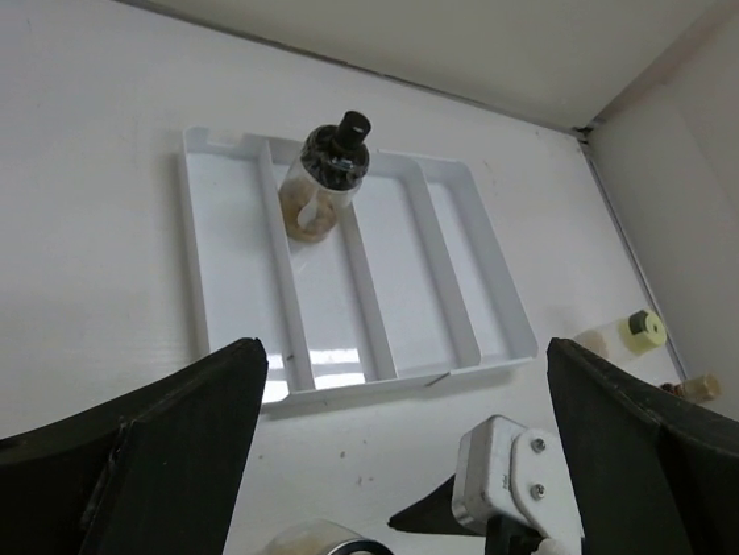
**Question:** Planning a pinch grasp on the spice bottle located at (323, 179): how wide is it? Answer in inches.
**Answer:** About 2.3 in across.

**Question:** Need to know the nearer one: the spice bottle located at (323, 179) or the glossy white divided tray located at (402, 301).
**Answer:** The spice bottle is closest.

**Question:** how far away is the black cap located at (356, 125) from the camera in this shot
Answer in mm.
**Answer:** Maybe 425 mm.

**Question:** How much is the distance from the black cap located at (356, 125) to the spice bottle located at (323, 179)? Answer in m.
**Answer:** Roughly 0.055 m.

